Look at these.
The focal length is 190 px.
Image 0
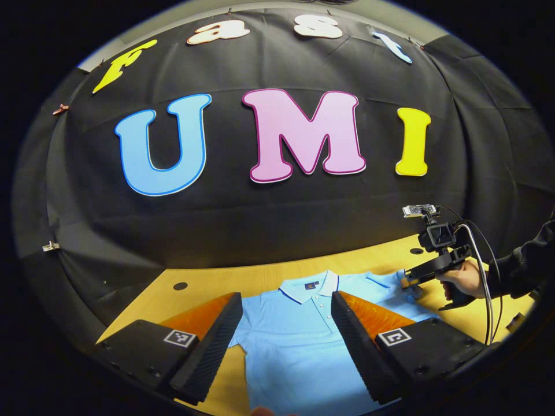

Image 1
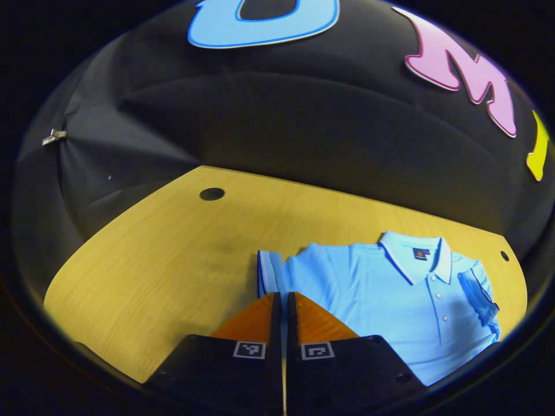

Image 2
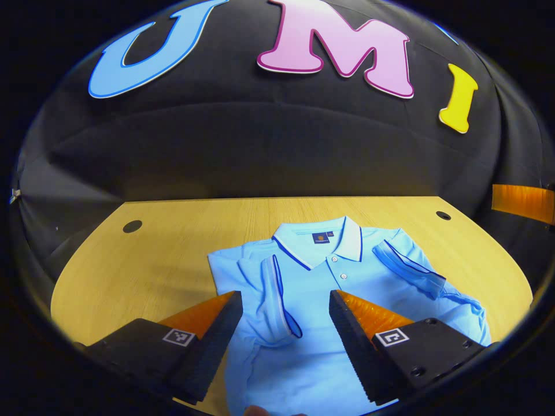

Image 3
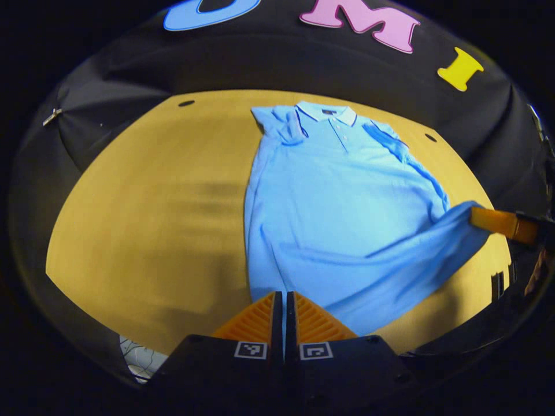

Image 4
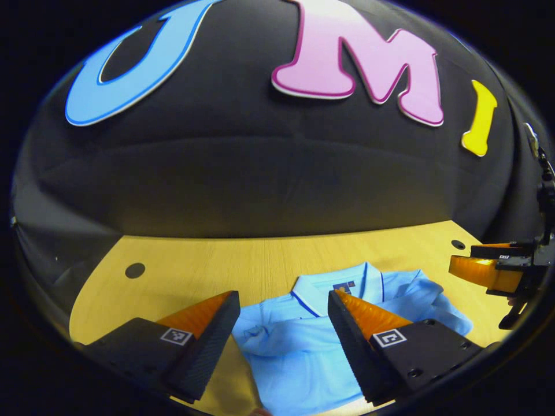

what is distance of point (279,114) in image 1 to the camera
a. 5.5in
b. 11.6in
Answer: b
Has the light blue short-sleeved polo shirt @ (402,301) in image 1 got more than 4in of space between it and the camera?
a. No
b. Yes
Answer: b
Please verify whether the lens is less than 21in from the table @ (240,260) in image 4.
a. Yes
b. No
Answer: a
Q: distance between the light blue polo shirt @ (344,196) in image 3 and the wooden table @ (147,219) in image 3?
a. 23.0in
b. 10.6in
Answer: b
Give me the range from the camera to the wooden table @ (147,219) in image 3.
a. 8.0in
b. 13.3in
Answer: a
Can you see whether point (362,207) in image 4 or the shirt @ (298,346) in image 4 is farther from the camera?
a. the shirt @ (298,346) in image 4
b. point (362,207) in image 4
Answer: b
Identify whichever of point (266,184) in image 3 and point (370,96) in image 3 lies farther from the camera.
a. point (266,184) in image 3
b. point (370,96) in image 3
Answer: b
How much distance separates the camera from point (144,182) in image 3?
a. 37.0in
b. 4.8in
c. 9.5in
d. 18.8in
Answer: c
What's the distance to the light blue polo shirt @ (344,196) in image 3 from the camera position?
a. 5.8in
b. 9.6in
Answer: b
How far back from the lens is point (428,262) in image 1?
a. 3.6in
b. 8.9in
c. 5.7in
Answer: b
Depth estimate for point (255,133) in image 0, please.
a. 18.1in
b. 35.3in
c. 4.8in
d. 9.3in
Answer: a
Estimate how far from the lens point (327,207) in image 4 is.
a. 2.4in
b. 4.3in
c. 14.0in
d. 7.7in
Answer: c
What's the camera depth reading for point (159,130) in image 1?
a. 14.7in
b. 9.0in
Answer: a
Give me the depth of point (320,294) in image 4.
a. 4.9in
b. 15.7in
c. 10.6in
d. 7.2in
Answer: c
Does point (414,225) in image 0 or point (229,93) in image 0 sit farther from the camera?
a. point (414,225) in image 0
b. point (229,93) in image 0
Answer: a
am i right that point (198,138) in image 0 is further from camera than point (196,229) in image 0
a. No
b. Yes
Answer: a
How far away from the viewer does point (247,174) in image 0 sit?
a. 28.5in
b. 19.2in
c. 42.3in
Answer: b
